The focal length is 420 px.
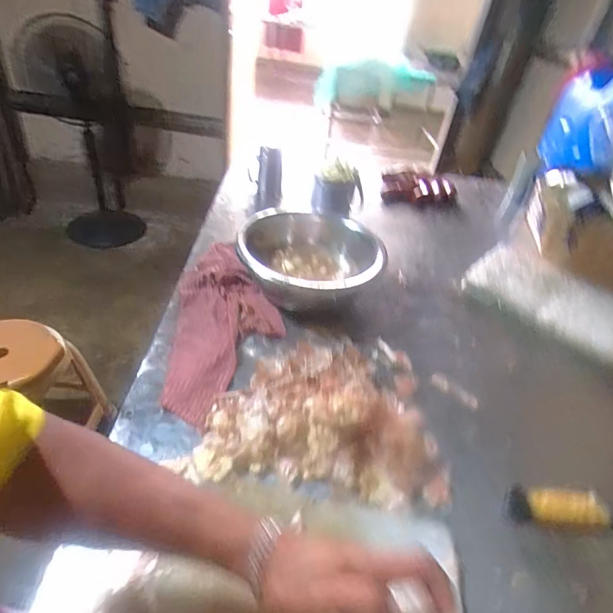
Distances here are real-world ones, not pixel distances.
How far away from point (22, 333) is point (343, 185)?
3.127 feet

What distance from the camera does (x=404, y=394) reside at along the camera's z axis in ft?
2.310

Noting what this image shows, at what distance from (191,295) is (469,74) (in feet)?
6.446

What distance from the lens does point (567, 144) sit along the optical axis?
123.9 centimetres

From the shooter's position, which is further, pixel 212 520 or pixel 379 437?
pixel 379 437

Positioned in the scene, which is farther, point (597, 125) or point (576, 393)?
point (597, 125)

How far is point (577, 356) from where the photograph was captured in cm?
79.1

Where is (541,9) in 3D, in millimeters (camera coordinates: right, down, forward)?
(995, -1259, 1769)

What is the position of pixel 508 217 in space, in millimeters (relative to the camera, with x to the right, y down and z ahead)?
(665, -294, 1371)

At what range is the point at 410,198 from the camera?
125.6cm

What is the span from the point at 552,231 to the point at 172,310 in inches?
36.84

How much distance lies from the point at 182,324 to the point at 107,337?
1.075 m

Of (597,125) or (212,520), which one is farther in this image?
(597,125)

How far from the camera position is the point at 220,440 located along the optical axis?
558 millimetres

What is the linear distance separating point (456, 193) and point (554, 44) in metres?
0.844

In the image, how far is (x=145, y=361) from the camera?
684mm

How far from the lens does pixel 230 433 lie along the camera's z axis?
57.4 cm

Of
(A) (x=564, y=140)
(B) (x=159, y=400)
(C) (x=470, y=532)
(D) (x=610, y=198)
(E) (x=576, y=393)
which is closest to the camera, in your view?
(C) (x=470, y=532)

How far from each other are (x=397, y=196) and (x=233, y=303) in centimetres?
70.3

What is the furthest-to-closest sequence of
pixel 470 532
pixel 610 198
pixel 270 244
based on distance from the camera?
1. pixel 610 198
2. pixel 270 244
3. pixel 470 532

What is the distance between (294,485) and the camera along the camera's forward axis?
1.785 ft

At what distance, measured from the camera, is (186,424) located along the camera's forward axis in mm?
591

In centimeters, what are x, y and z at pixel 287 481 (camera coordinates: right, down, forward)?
(-2.4, 22.8, 54.3)
